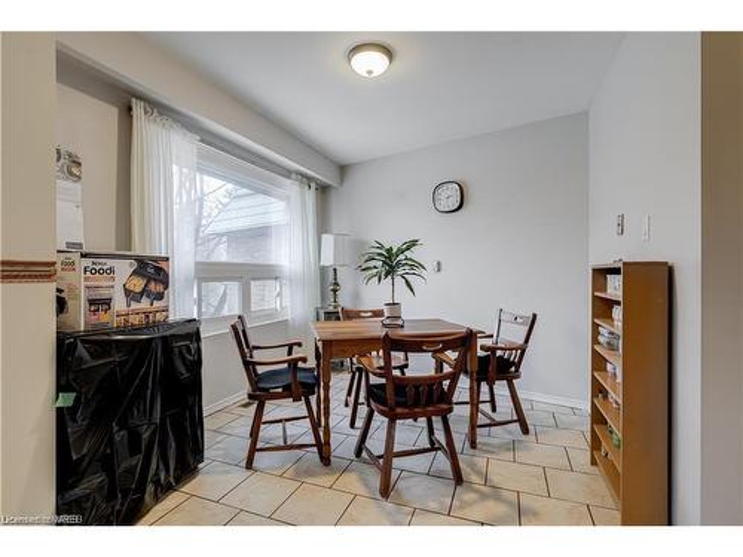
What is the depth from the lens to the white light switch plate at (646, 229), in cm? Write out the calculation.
Opposite edges: (647, 215), (646, 241)
Real size across the view ~ 12.9 cm
Size in the image = sqrt((647 - 646)**2 + (241 - 215)**2) = 26 px
Focal length ~ 340 px
Depth = focal length * real size / size in the image = 340 * 12.9 / 26 = 168.7 cm
